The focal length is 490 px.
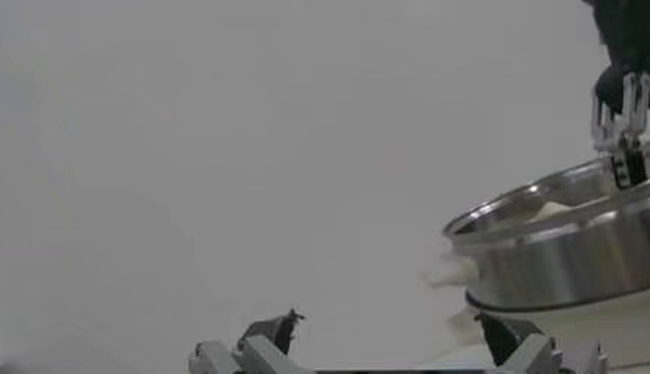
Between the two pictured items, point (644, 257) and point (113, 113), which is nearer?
point (644, 257)

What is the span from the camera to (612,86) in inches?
14.24

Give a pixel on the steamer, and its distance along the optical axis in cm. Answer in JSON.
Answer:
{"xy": [626, 233], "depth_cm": 32.6}

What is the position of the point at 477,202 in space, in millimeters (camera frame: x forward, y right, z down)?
(751, 239, 24)

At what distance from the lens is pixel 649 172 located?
1.674 feet

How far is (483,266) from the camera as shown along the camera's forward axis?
1.335ft

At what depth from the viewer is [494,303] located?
404 mm

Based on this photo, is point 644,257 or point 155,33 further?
point 155,33

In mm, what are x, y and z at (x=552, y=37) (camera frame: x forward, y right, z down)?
(774, 367, -240)

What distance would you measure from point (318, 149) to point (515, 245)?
40.0 cm

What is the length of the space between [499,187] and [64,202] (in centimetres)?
63.6

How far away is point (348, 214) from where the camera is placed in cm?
72.9

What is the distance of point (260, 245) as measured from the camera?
718 millimetres

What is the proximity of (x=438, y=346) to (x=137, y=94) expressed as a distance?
0.575 meters

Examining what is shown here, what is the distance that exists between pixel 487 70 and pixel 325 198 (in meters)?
0.322

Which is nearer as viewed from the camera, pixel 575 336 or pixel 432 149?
pixel 575 336

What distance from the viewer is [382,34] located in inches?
29.20

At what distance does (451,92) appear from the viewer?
750 millimetres
